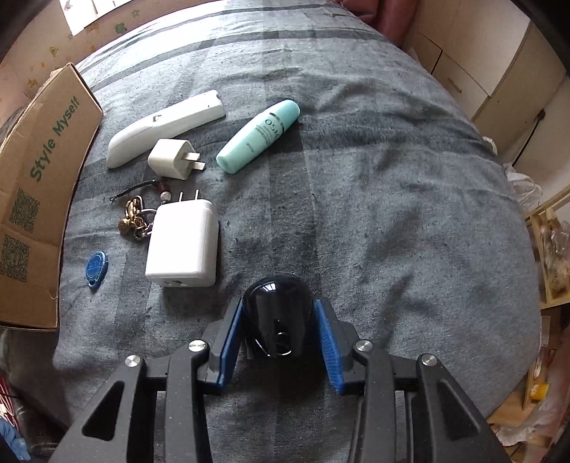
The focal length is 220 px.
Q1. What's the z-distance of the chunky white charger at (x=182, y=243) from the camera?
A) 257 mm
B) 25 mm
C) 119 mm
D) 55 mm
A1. C

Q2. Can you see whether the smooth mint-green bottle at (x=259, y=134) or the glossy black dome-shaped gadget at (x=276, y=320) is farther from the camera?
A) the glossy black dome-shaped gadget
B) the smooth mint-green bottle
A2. B

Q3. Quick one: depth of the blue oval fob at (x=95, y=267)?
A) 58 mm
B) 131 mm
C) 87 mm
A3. B

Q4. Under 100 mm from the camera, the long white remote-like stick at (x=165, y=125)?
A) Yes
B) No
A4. B

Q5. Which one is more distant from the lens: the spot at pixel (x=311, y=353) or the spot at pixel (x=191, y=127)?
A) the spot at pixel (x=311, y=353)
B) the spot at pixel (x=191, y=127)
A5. B

